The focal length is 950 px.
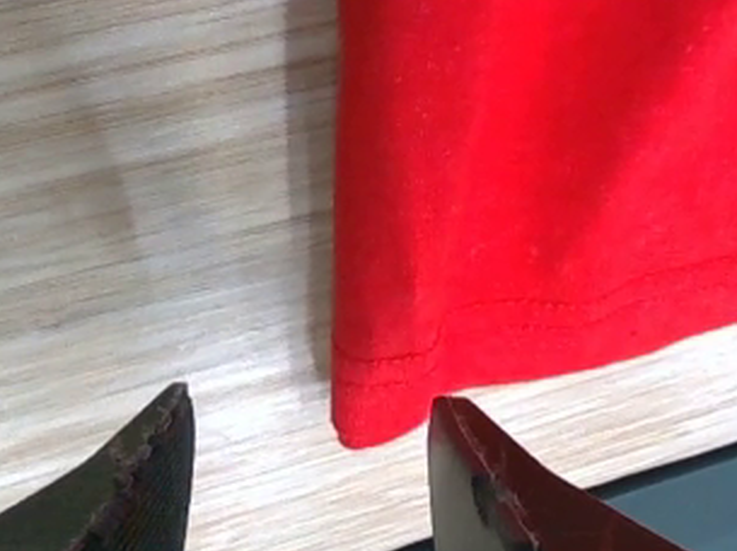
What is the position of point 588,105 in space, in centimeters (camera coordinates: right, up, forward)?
(3.7, 2.8, 16.1)

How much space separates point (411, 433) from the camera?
0.204 metres

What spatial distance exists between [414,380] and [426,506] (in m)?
0.055

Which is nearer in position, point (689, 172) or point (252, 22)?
point (252, 22)

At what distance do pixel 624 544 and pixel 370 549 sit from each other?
0.144 metres

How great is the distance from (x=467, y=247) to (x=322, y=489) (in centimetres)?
6.7

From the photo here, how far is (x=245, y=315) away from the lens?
171 mm

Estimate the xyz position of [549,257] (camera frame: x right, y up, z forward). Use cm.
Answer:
(3.4, 0.3, 17.8)

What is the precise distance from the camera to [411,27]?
13.7 cm

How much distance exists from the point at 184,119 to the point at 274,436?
74mm

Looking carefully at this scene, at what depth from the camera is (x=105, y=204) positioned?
14.9 cm

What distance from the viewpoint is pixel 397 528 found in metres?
0.222

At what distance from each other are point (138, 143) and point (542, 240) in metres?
0.075

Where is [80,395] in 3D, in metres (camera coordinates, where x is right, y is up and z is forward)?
(-0.052, -0.022, 0.170)

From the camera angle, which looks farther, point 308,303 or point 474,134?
point 308,303

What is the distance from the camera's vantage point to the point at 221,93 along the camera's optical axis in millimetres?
145

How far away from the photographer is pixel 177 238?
15.7 centimetres

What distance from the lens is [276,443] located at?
19.3cm

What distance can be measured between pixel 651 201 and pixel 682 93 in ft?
0.078

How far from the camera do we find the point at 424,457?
0.211 meters

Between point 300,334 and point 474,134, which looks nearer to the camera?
point 474,134
